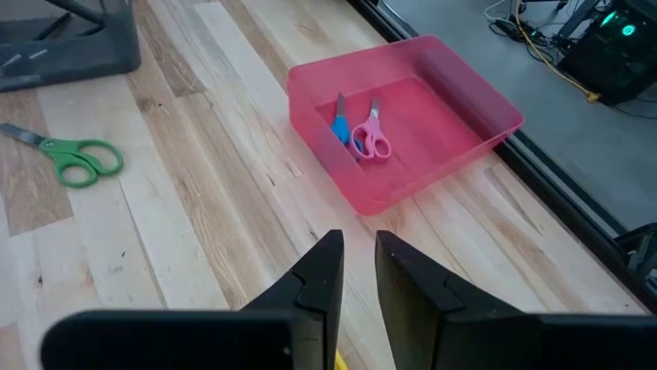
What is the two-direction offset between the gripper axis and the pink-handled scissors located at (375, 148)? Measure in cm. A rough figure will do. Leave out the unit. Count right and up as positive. (5, -5)
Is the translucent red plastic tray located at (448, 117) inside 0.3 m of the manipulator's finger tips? No.
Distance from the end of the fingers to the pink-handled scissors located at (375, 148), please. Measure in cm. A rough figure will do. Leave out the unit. 32
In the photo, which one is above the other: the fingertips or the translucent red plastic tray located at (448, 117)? The translucent red plastic tray located at (448, 117).
